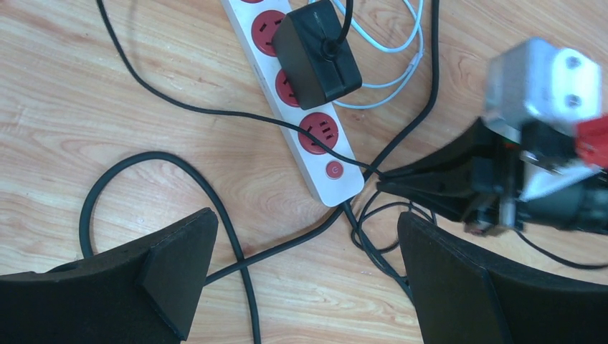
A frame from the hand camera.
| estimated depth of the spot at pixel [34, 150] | 23.7 centimetres |
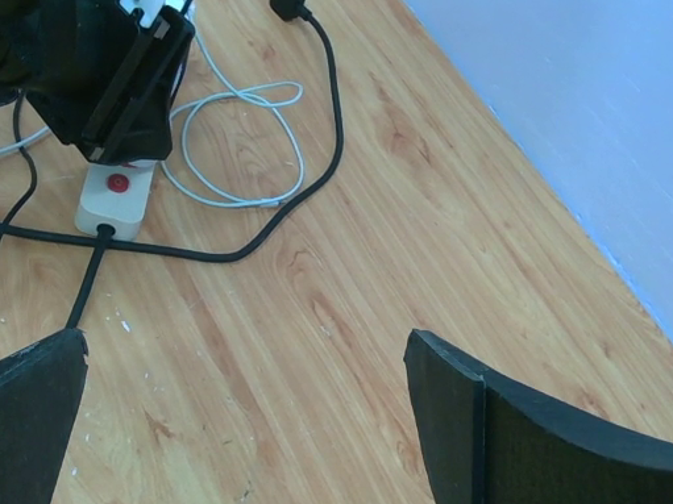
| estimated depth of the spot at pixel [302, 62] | 60.0 centimetres |
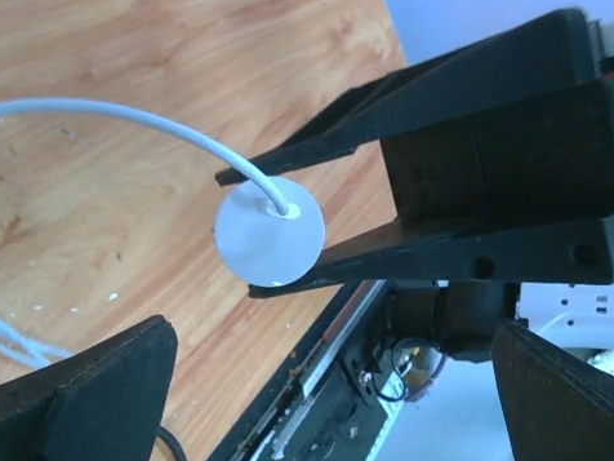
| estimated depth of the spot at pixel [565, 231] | 16.4 centimetres |
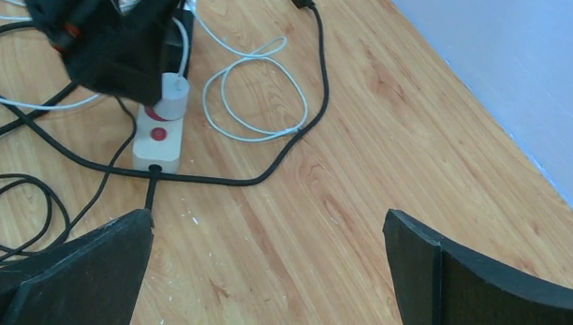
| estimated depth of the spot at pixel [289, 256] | 41.1 centimetres |
